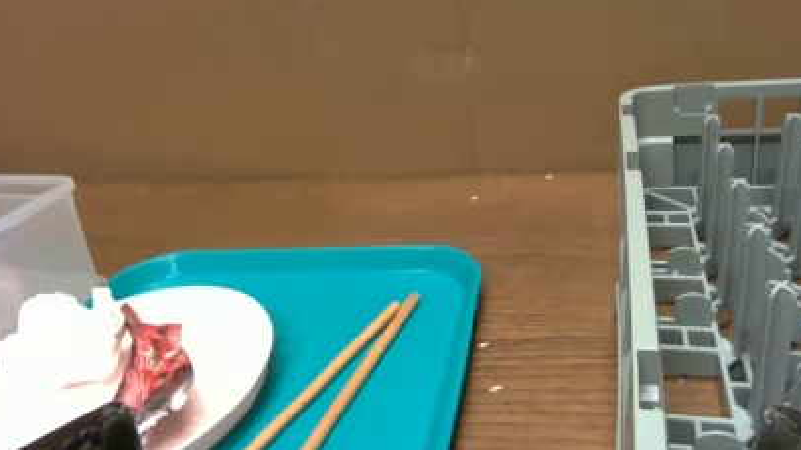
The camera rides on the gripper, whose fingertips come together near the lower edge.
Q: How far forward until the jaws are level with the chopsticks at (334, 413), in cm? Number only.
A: 20.1
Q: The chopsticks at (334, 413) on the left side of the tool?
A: Yes.
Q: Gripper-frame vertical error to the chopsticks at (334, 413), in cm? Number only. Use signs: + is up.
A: -18.0
